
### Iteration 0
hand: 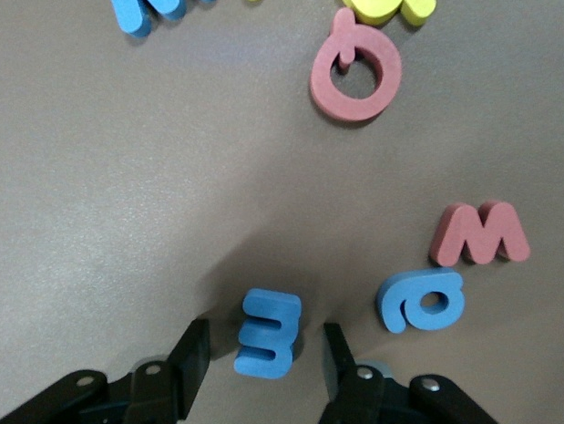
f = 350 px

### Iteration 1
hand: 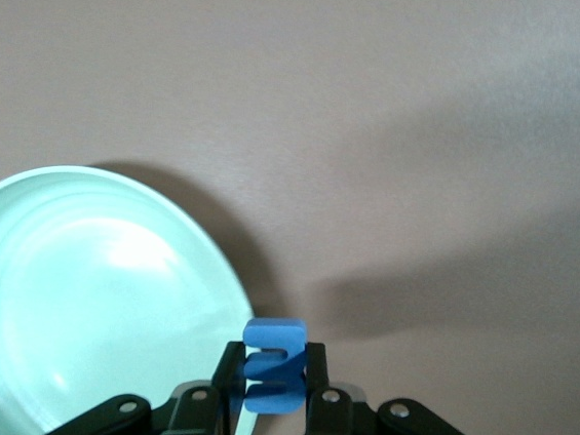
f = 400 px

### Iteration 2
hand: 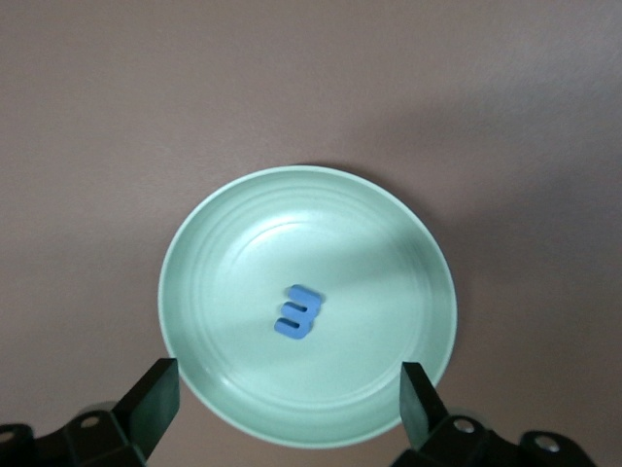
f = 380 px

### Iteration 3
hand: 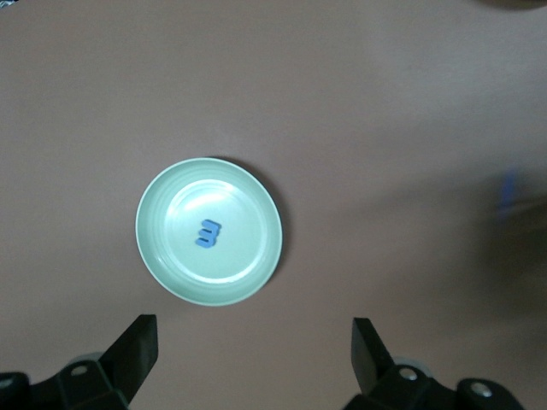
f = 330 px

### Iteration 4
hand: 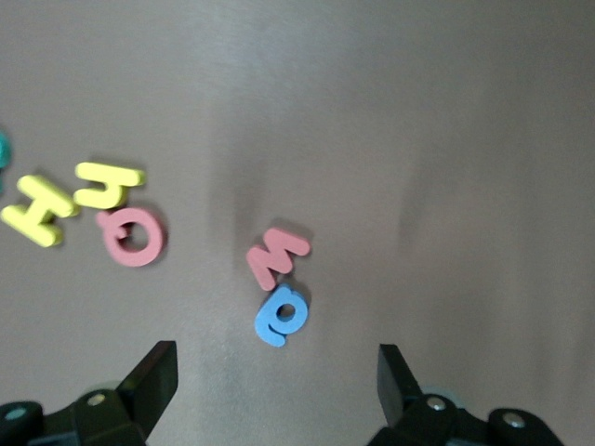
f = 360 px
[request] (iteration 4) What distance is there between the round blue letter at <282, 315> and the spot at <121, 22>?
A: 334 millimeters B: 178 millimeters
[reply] B
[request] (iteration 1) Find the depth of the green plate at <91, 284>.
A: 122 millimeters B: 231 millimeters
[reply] B
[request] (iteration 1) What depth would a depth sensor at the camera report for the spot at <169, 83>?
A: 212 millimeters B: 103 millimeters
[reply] A
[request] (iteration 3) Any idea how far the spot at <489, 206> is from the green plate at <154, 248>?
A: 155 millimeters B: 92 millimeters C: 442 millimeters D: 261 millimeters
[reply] C
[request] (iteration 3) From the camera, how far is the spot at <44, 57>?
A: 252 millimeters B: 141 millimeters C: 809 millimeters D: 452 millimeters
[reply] D
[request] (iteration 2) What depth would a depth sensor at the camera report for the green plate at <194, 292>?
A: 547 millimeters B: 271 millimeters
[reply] B
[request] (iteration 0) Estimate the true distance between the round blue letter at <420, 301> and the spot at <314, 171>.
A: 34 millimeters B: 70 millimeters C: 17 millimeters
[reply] B
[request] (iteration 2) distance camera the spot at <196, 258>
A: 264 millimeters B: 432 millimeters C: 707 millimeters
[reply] A
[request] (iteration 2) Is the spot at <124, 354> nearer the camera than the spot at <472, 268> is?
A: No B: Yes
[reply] A
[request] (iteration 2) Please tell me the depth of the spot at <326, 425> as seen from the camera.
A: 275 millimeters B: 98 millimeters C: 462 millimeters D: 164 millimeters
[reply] A
